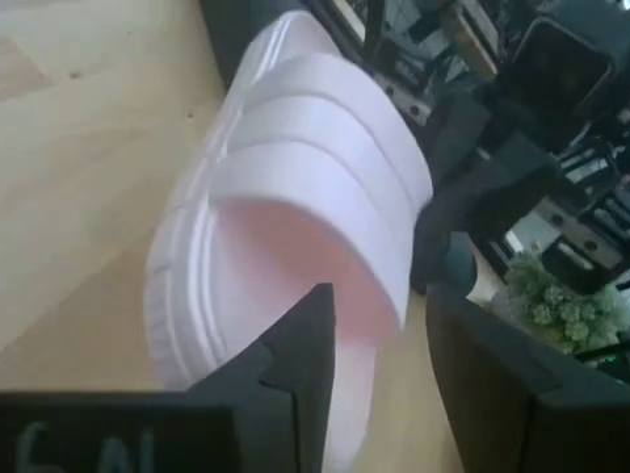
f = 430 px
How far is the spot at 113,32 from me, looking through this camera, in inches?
around 11.5 in

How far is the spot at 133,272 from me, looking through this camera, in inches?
around 9.1 in

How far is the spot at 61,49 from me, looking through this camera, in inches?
around 10.2 in

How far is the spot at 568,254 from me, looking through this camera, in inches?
around 9.0 in

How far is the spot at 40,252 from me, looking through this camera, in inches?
around 8.0 in

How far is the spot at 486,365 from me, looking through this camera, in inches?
around 2.8 in

